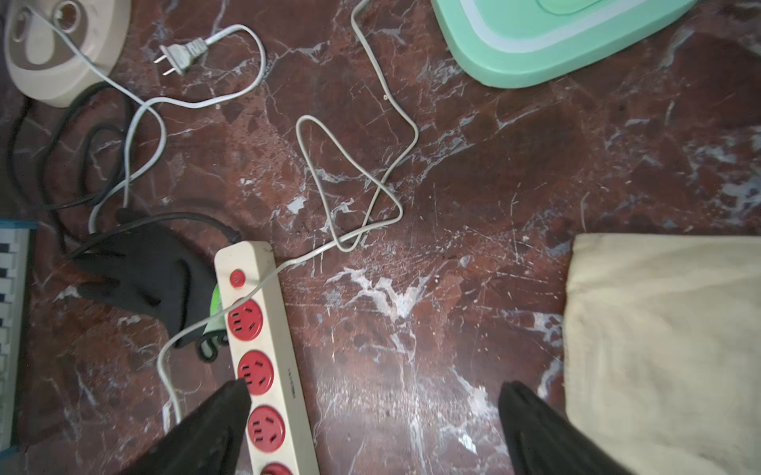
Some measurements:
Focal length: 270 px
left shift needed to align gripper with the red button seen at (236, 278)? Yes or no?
Yes.
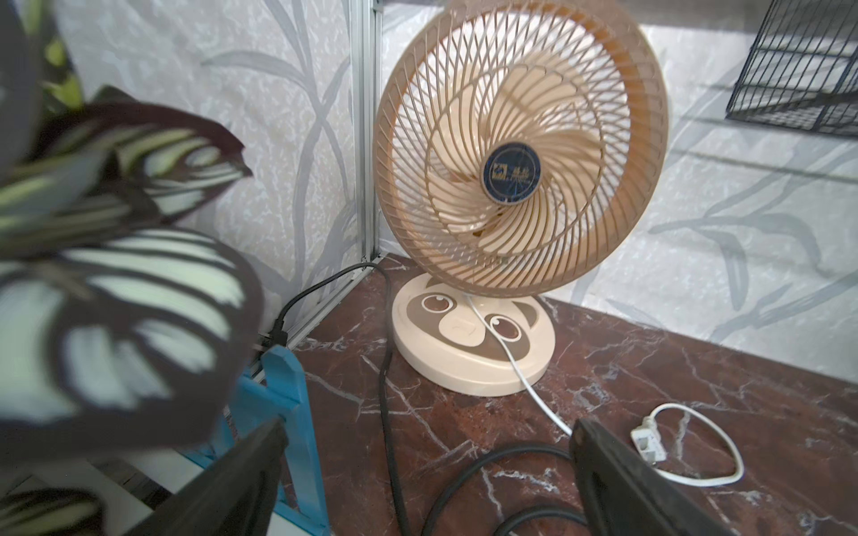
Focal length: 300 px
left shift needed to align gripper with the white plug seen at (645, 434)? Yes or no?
No.
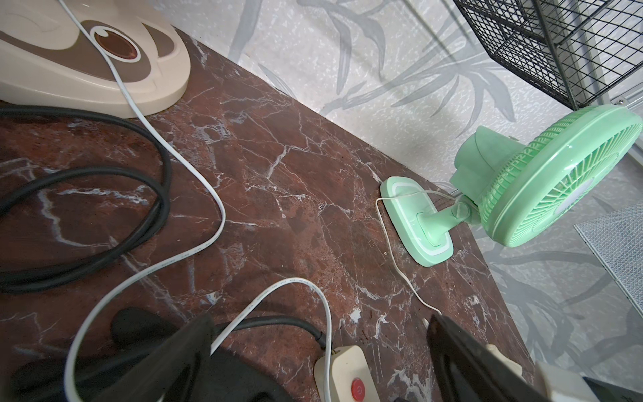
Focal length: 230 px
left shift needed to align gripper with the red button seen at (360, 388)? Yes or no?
No.
